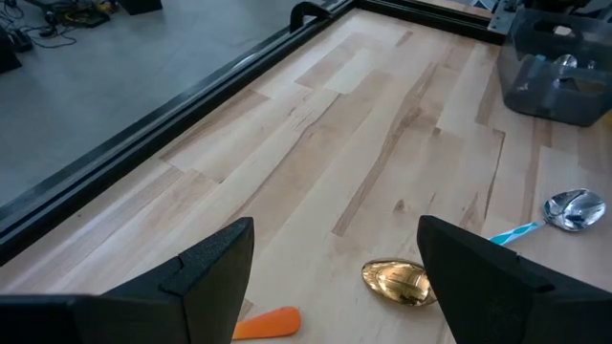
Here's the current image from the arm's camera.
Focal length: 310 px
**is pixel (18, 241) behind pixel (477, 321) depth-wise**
yes

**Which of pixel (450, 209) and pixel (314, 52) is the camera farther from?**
pixel (314, 52)

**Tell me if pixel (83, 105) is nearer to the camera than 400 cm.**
yes

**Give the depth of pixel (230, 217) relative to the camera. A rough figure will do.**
about 32 cm

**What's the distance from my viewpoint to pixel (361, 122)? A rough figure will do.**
about 43 cm

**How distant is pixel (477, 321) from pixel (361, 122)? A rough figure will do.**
about 37 cm

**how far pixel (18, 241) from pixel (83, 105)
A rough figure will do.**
about 207 cm

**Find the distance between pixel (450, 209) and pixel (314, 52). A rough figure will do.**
about 37 cm

